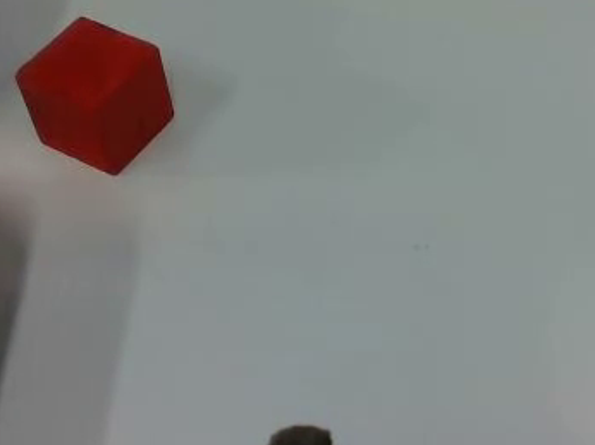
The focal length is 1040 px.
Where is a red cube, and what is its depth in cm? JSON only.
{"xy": [95, 93], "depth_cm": 49.6}
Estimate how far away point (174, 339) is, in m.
0.461
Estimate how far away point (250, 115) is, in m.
0.550
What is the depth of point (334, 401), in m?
0.438
